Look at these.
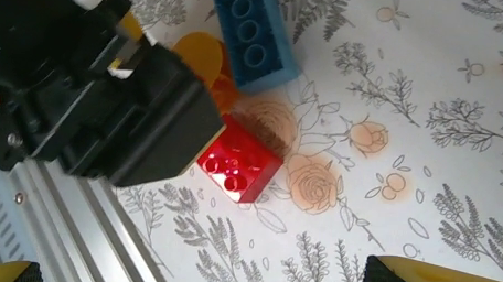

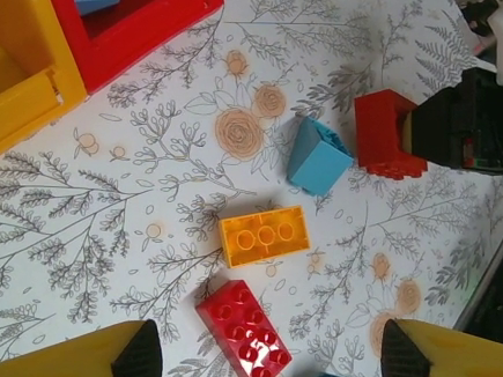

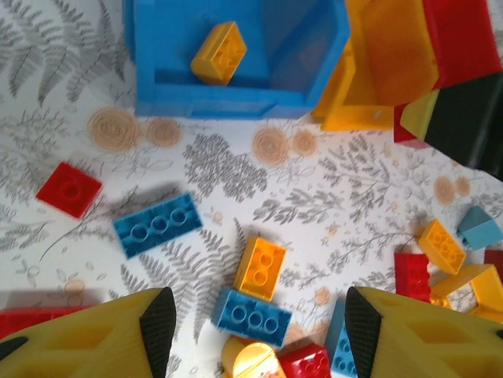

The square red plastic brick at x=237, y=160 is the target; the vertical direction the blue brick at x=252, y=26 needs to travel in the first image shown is down.
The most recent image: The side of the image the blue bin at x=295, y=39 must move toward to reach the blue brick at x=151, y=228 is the left.
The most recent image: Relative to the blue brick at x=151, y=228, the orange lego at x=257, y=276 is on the right in the image.
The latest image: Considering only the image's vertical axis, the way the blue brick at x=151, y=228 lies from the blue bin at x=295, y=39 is down.
